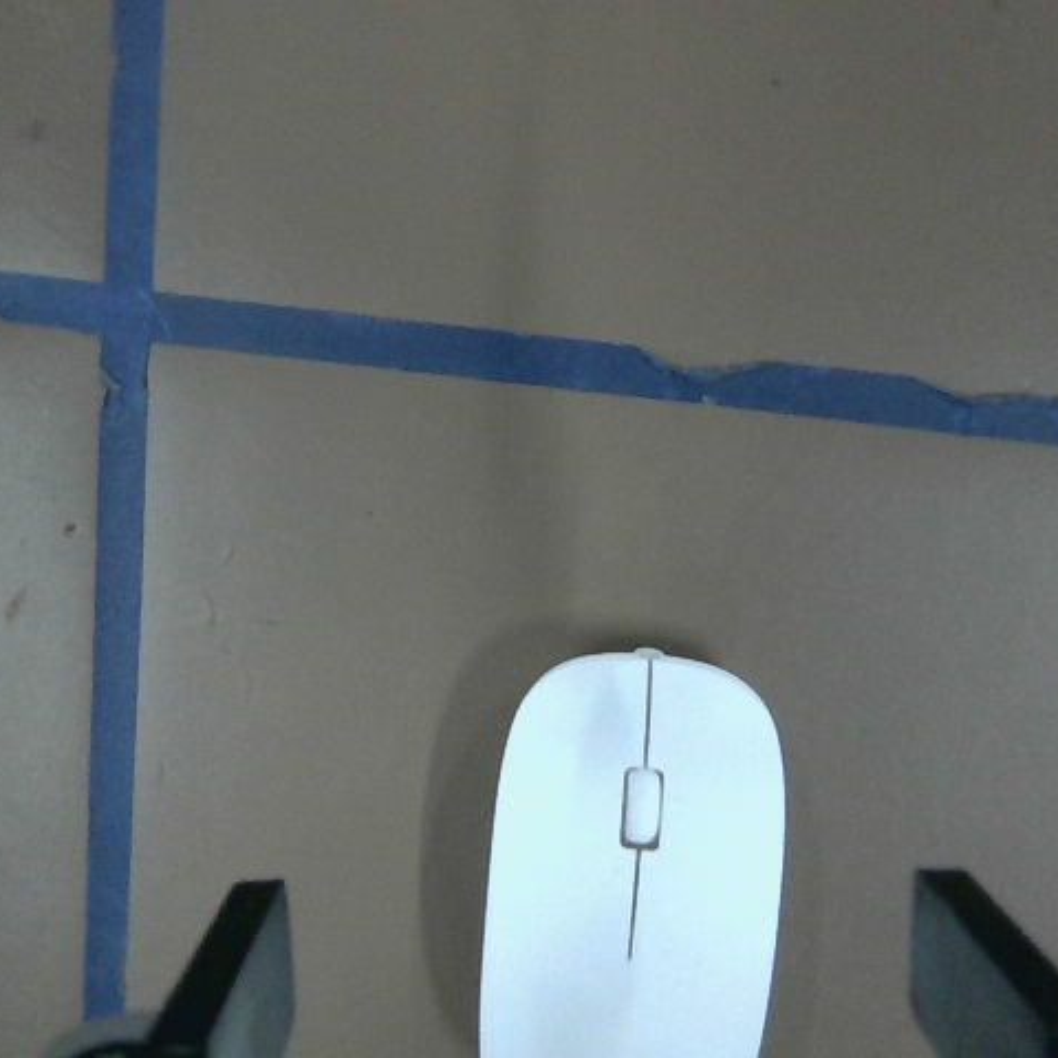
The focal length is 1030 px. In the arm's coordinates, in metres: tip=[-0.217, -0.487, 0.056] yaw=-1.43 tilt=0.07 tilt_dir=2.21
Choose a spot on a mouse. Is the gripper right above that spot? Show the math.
Mouse: pixel (638, 803)
Where the gripper would land: (591, 798)
Offset right in the picture ~ 0.009 m
Offset up in the picture ~ 0.000 m
Picture right, in the arm's axes = (cos(yaw), sin(yaw)) = (cos(-1.43), sin(-1.43)) = (0.140, -0.990)
Picture up, in the arm's axes = (-sin(yaw), cos(yaw)) = (0.990, 0.140)
Move = offset right * picture right + offset up * picture up = 0.009 * (0.140, -0.990) + 0.000 * (0.990, 0.140) = (0.001, -0.009) m
Target = tip + move = (-0.217, -0.487) + (0.001, -0.009) = (-0.216, -0.496) m
Distance to move = sqrt(0.001**2 + (-0.009)**2) = 0.009 m
Lined up (within 0.02 m)? 0.009 < 0.02, so yes
